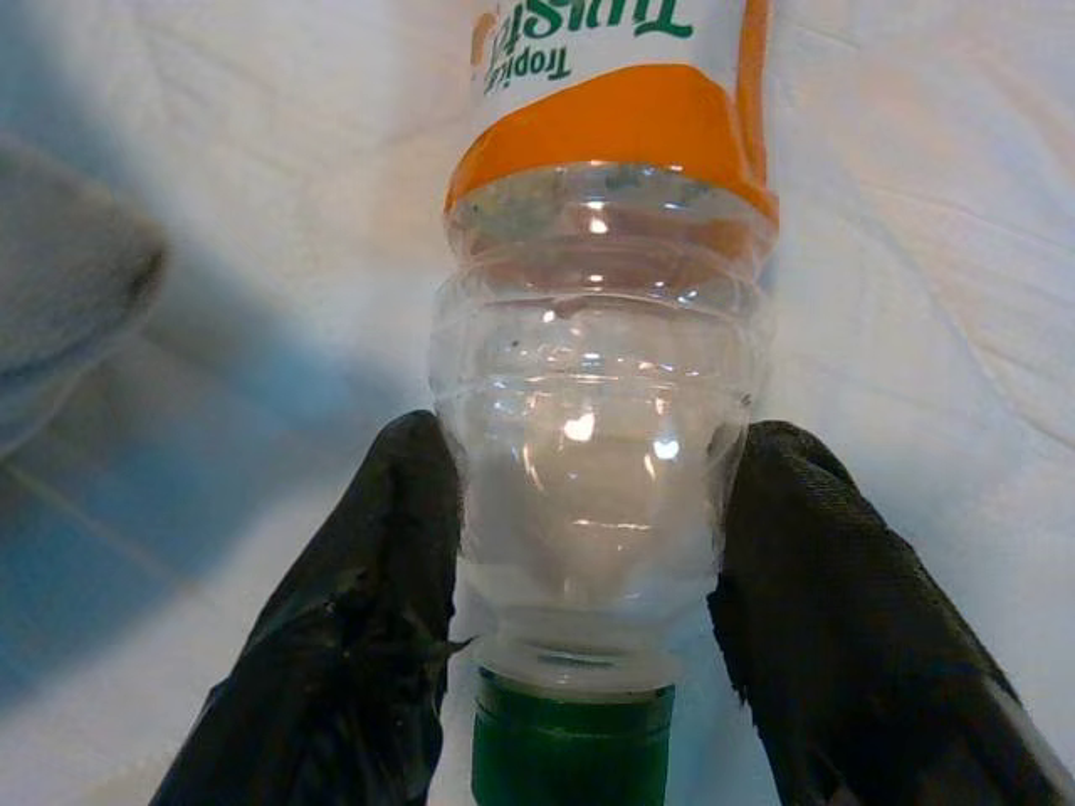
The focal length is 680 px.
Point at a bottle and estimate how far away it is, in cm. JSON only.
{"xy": [602, 326], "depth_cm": 9.1}
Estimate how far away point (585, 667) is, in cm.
8.9
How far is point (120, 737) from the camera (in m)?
0.118
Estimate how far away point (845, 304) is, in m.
0.127
